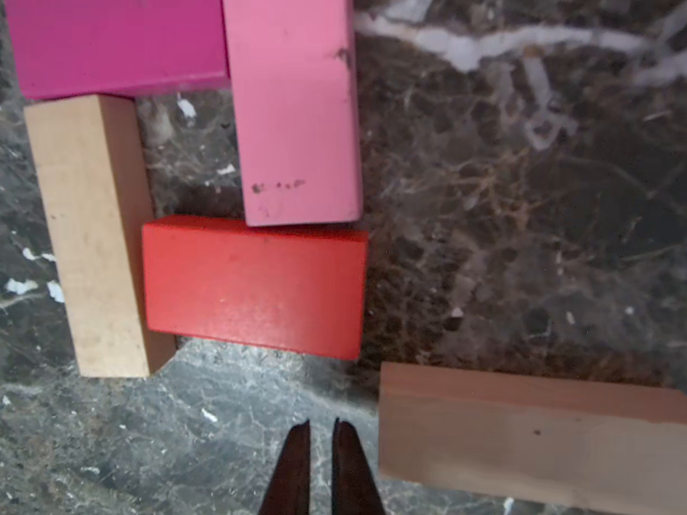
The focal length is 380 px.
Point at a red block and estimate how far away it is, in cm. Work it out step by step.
Pixel: (256, 286)
Endpoints: (144, 276), (363, 296)
Span in pixels = sqrt((363 - 144)**2 + (296 - 276)**2) = 220 px
True span ~ 6.0 cm
Depth = focal length * true span / span in pixels = 380 * 6.0 / 220 = 10.4 cm
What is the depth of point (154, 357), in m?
0.11
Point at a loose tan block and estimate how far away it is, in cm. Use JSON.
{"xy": [546, 441], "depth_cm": 9.1}
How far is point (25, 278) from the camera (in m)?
0.13
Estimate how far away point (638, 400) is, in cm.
9.1
